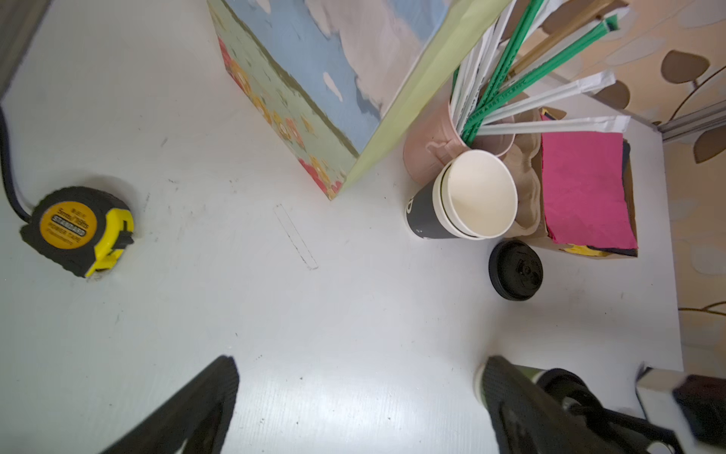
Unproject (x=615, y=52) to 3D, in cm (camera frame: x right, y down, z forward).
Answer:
(49.1, -31.9, 49.2)

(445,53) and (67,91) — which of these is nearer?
(445,53)

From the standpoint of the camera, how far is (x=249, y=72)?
0.278 meters

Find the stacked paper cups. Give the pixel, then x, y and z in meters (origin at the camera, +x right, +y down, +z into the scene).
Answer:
(471,197), at (0.114, -0.030, 0.267)

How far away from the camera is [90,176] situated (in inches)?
10.73

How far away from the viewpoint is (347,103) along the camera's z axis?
0.176 metres

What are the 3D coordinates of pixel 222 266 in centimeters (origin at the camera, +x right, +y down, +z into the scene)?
(-16.4, 4.3, 29.6)

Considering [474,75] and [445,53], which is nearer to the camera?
[445,53]

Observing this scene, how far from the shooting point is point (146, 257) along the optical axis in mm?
276

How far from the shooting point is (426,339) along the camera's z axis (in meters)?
0.355

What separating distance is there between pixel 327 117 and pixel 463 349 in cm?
34.6

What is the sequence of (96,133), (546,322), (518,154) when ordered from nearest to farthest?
(96,133), (518,154), (546,322)

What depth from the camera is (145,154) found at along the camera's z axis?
0.290 m

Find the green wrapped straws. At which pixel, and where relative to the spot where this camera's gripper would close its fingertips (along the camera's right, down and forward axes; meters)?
(521,84), offset (0.168, -0.192, 0.172)

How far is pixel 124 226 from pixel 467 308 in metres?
0.433

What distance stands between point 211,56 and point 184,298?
0.939ft

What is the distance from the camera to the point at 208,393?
7.7 centimetres

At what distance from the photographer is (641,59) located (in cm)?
49.9

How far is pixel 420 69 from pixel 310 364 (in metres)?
0.306
